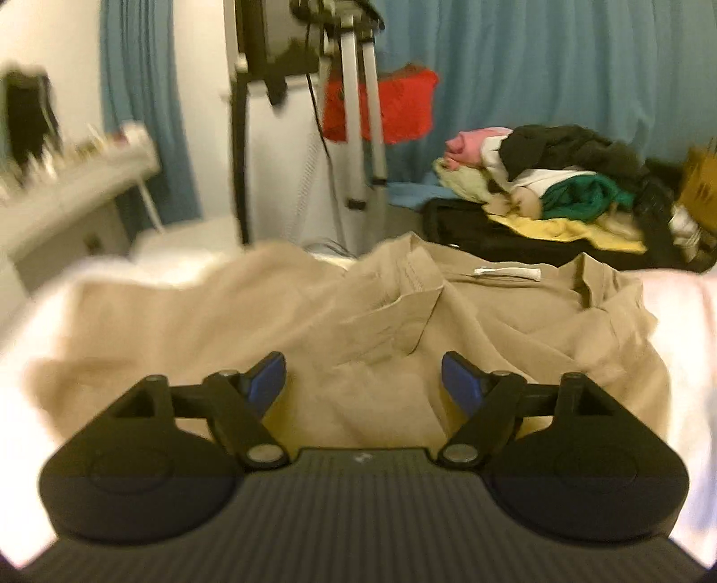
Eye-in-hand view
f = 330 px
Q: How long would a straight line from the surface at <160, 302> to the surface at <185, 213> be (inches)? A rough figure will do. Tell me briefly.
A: approx 69 in
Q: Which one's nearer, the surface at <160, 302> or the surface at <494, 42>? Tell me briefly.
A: The surface at <160, 302>, I think.
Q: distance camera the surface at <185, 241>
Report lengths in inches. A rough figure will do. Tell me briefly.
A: About 45 in from the camera.
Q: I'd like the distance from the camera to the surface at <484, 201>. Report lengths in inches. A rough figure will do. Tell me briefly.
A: Looks like 37 in.
